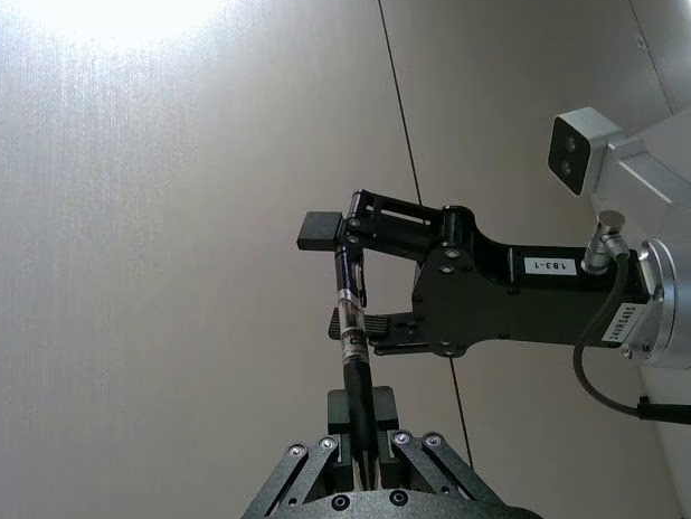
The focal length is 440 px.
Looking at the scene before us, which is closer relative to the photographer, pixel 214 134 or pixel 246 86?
pixel 214 134

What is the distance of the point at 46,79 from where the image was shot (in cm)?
38.6

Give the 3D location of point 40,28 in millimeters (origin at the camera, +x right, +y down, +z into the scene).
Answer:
(-279, -212, 396)

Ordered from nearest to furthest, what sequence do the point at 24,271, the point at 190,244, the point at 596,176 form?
the point at 596,176 → the point at 24,271 → the point at 190,244

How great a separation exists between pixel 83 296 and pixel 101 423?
0.099m

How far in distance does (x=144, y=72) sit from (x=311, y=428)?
0.387 metres

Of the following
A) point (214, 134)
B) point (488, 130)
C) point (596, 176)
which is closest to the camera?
point (596, 176)

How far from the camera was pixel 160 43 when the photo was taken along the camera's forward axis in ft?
1.493

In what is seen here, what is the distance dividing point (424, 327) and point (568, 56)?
3.081 ft

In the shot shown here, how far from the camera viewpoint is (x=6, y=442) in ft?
0.985

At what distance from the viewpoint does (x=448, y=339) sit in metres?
0.227

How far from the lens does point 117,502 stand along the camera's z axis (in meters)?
0.322

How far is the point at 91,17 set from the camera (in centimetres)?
42.4

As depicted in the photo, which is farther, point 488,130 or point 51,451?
point 488,130

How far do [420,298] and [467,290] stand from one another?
0.071 ft

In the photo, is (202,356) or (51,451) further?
(202,356)

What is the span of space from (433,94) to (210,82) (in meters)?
0.355

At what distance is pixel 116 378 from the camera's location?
1.134 ft

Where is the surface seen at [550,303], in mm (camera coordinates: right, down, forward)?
(94, 20, 201)

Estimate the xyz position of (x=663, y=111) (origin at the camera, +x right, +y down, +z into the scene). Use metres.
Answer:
(0.620, -0.289, 0.848)

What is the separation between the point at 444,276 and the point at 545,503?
49.7 centimetres

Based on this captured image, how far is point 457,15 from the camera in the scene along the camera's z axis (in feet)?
2.587

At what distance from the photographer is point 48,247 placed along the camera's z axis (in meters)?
0.348
